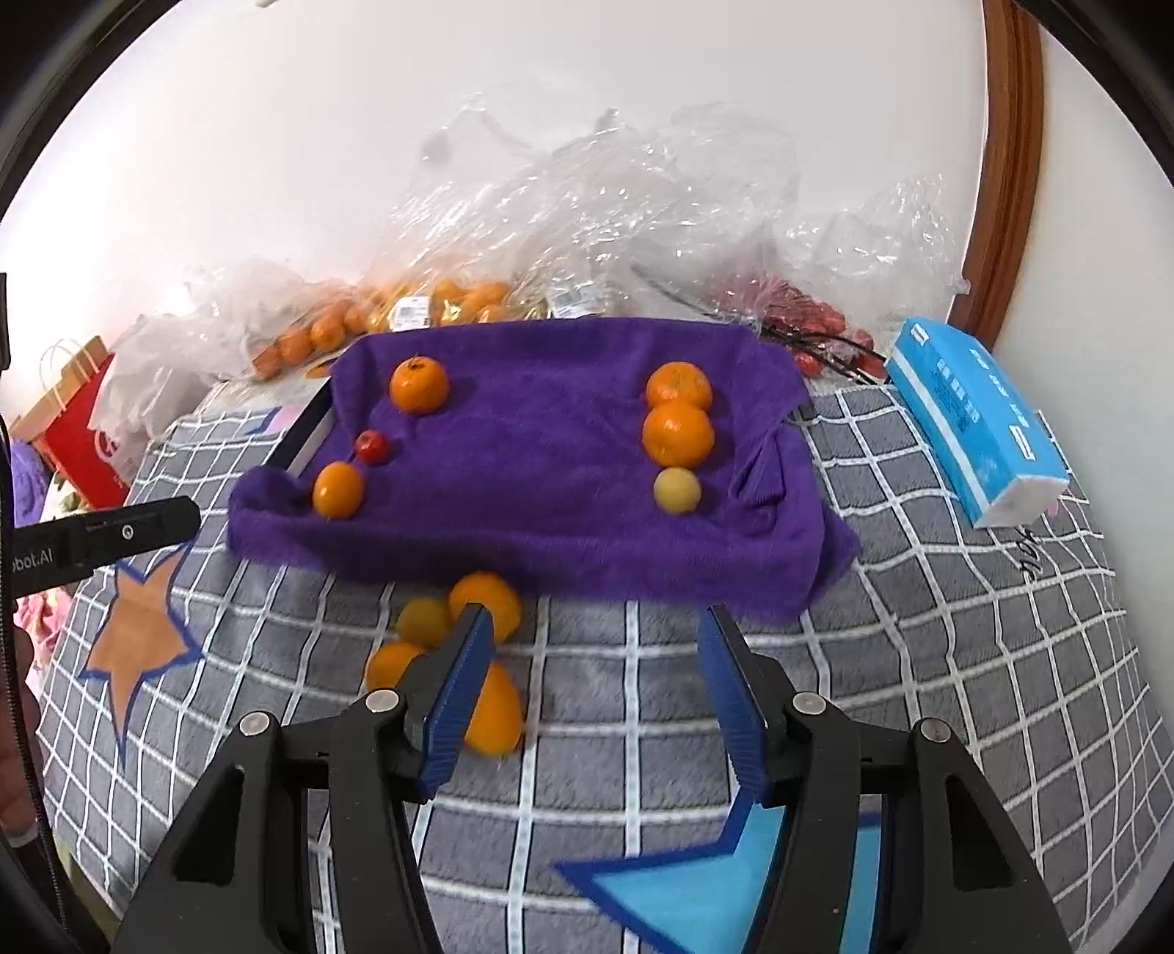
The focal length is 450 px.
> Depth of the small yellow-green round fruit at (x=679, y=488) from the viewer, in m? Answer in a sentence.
The depth of the small yellow-green round fruit at (x=679, y=488) is 0.223m.
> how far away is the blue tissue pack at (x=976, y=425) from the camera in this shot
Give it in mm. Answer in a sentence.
Looking through the camera, the blue tissue pack at (x=976, y=425) is about 204mm away.
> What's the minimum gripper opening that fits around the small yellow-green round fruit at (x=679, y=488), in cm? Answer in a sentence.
The estimated width of the small yellow-green round fruit at (x=679, y=488) is 2.4cm.
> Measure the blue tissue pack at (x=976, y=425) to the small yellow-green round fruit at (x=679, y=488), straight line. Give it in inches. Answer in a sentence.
Measured point to point, the blue tissue pack at (x=976, y=425) and the small yellow-green round fruit at (x=679, y=488) are 7.9in apart.
